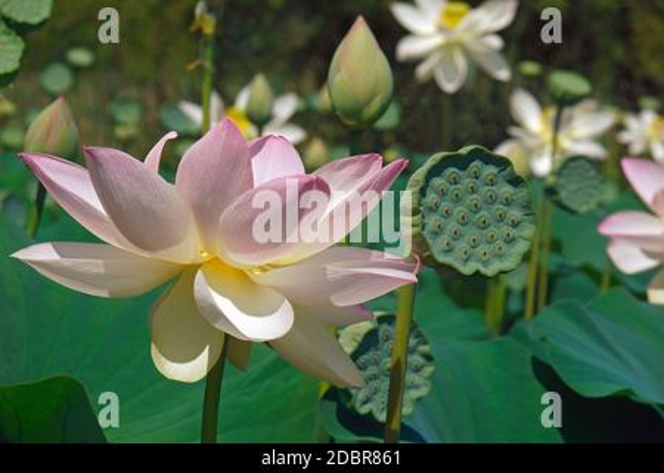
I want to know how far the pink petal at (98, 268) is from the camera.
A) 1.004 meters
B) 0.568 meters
A) 1.004 meters
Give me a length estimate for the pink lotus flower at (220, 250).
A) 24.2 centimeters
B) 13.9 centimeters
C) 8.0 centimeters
A) 24.2 centimeters
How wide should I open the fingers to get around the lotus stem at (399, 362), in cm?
1.1 centimeters
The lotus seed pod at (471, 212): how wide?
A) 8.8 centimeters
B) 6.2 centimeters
A) 8.8 centimeters
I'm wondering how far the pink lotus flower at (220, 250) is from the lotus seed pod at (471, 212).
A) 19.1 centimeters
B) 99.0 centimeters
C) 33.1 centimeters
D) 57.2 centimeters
A) 19.1 centimeters
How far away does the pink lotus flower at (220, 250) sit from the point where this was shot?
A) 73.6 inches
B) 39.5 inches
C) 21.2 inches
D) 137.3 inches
B) 39.5 inches
